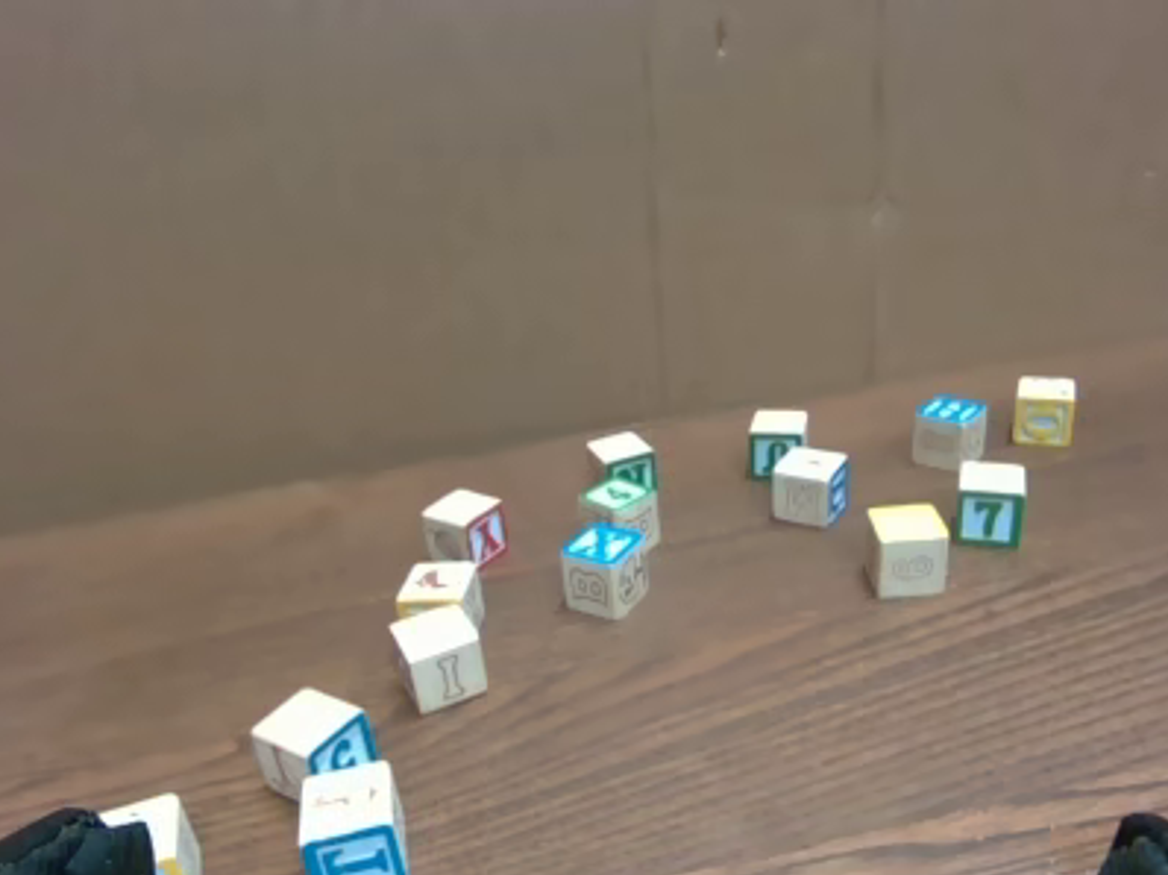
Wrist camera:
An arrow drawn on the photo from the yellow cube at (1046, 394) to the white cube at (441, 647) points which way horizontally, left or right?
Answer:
left
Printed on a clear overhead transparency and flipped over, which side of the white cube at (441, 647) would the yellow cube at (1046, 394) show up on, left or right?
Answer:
left
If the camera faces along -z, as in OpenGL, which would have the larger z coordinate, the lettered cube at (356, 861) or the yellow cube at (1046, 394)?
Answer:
the lettered cube
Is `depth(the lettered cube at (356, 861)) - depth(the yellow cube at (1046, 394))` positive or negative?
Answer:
negative
